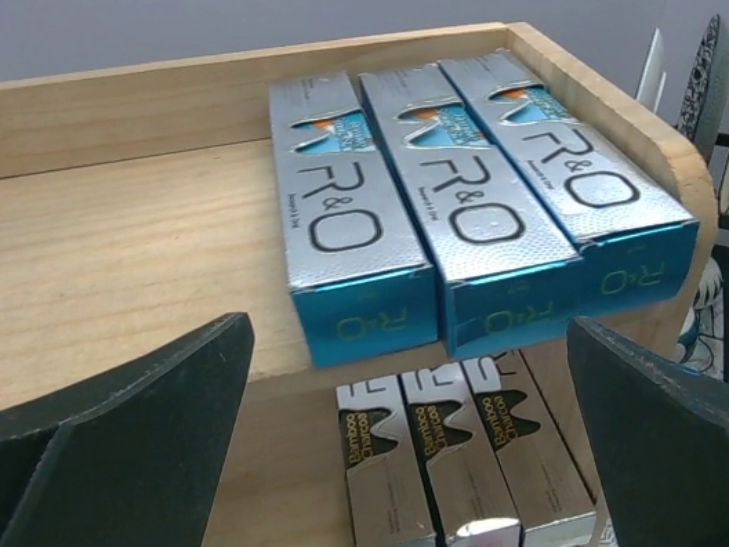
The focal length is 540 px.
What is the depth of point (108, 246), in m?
0.260
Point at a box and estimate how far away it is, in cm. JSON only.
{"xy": [361, 270], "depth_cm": 17.8}
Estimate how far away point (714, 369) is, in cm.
68.9
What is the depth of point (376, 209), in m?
0.204
